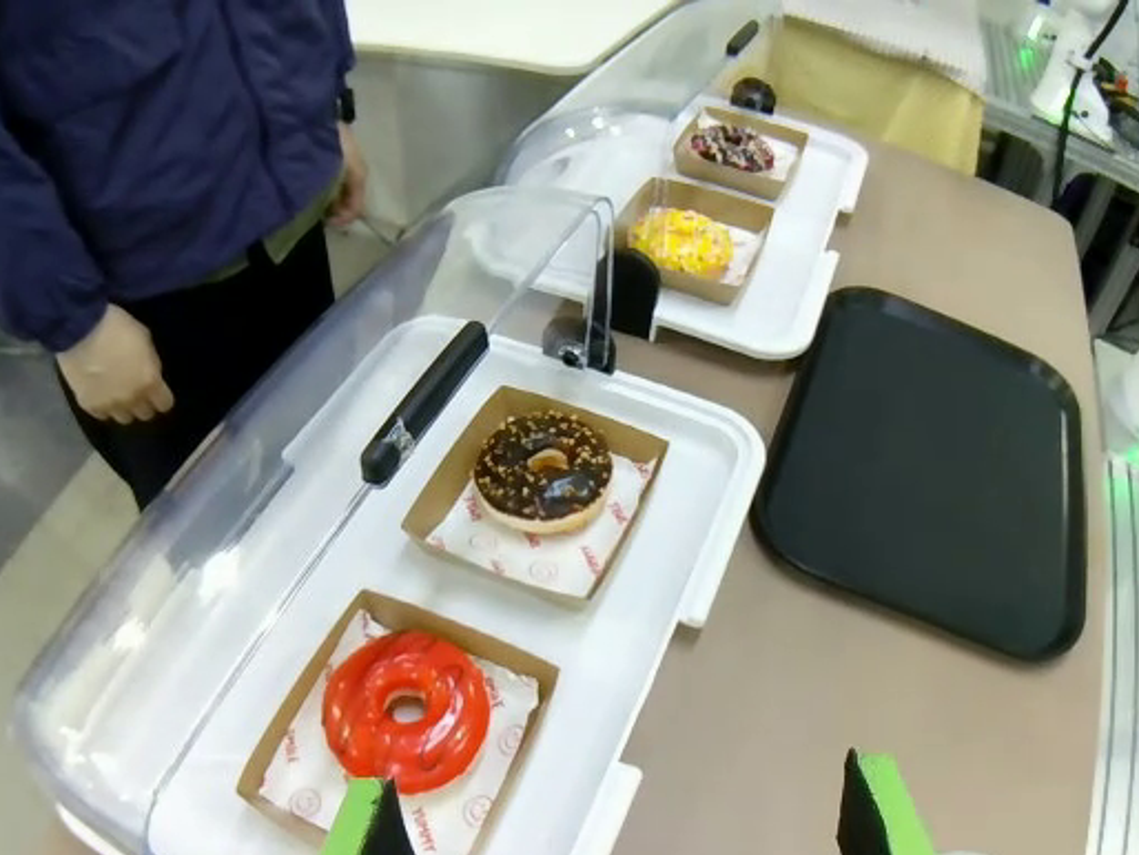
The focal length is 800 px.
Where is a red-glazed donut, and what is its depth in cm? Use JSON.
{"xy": [431, 752], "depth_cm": 42.1}
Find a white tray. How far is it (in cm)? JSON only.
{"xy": [770, 322], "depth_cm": 66.7}
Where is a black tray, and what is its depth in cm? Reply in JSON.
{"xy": [922, 481], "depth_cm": 57.6}
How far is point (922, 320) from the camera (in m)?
0.682
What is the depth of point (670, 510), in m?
0.552
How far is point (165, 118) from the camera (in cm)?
53.7
